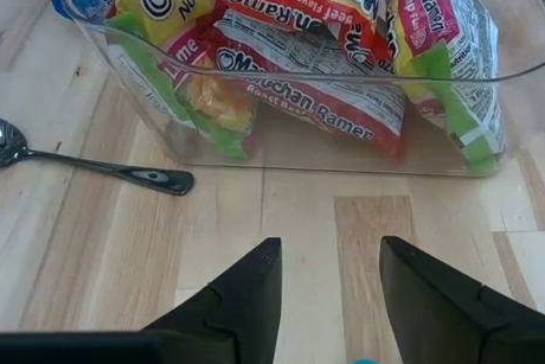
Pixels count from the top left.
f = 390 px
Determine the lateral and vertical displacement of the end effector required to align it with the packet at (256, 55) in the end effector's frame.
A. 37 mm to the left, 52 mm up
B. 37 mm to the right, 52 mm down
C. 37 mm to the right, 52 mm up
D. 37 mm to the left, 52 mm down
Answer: A.
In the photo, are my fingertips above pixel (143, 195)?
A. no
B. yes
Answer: A.
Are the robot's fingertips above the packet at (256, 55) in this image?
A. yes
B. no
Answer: B.
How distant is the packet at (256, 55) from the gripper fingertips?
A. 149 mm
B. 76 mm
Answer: A.
